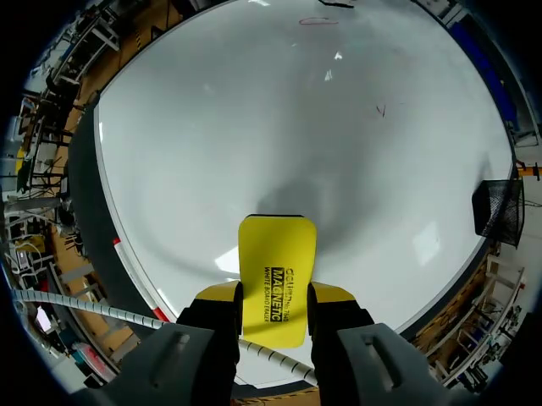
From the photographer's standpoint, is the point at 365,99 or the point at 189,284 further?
the point at 189,284

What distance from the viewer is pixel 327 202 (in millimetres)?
153

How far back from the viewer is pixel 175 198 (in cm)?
15.9

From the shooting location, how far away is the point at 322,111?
5.79 inches

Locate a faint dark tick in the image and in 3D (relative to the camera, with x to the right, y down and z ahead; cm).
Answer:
(381, 112), at (11.1, -9.9, 14.3)

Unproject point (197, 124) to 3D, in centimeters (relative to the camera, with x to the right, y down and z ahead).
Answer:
(-7.8, -8.2, 15.3)

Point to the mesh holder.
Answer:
[495, 212]

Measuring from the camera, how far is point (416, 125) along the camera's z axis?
0.141 metres

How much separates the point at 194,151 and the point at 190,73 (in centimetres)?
10.9

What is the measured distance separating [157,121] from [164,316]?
0.244 meters

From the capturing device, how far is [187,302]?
16.6 centimetres

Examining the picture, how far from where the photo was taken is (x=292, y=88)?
14.7 centimetres

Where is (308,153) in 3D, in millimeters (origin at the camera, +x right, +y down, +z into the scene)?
(29, -47, 151)

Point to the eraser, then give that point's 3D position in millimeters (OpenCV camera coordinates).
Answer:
[275,280], at (0, 47, 107)

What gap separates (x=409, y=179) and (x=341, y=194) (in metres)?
0.083

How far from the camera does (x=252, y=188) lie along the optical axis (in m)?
0.155

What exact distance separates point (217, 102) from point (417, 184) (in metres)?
0.227

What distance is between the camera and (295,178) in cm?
15.2
